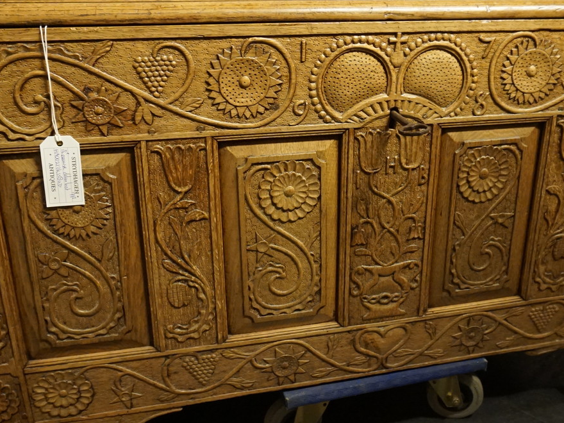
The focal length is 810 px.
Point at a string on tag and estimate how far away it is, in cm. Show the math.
Location: (50, 84)
Endpoints: (41, 25), (58, 145)
Size in pixels = √((58 - 41)² + (145 - 25)²) = 121 px
True size ≈ 17.3 cm
Distance = focal length × true size / size in pixels = 810 × 17.3 / 121 = 115.8 cm
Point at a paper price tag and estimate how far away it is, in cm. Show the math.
Location: (62, 172)
Endpoints: (56, 138), (67, 205)
Size in pixels = √((67 - 56)² + (205 - 138)²) = 68 px
True size ≈ 10.2 cm
Distance = focal length × true size / size in pixels = 810 × 10.2 / 68 = 121.5 cm
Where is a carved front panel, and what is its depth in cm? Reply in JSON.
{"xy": [327, 79], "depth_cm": 128.0}
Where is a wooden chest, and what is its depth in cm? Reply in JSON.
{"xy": [297, 182], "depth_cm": 133.1}
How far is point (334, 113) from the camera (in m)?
1.304
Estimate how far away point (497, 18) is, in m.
1.313
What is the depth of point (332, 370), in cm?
149.4
